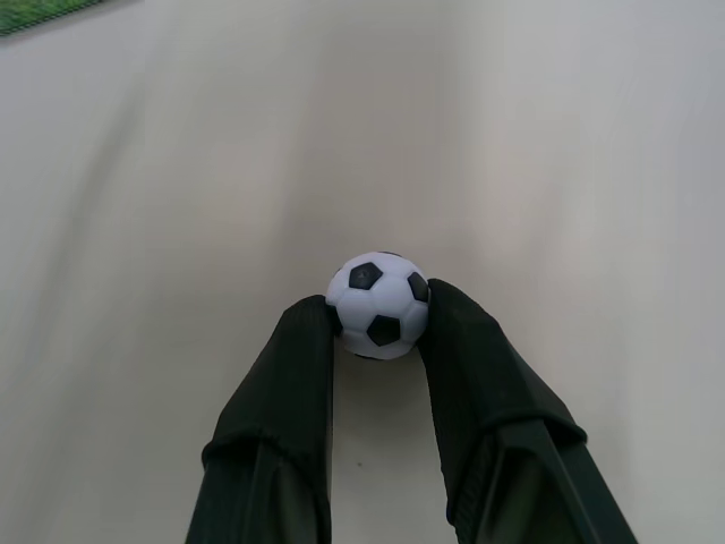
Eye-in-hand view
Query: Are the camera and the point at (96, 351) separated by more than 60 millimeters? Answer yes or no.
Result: Yes
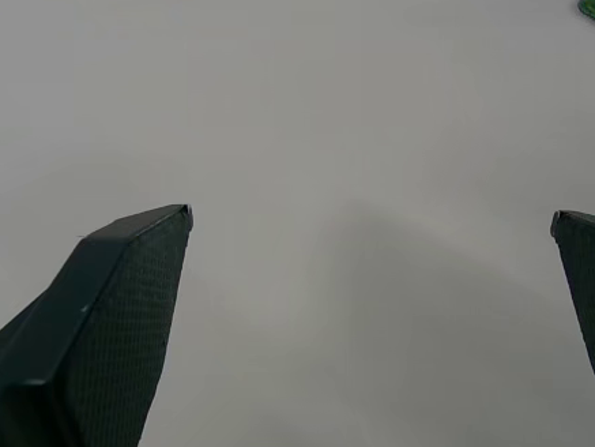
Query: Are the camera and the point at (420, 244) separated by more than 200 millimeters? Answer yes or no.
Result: No
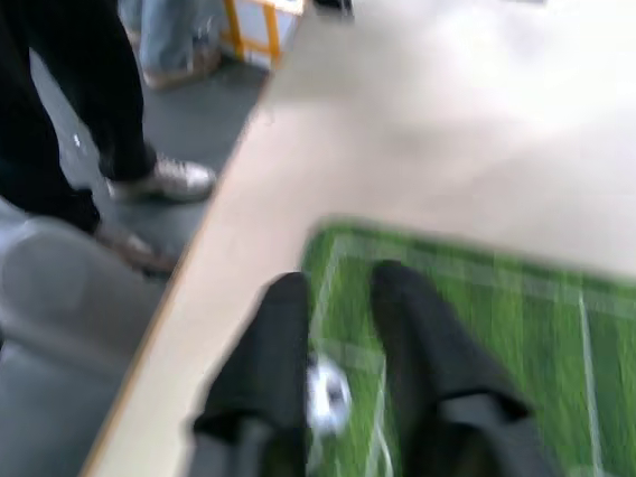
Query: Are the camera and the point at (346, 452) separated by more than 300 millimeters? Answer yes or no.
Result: No
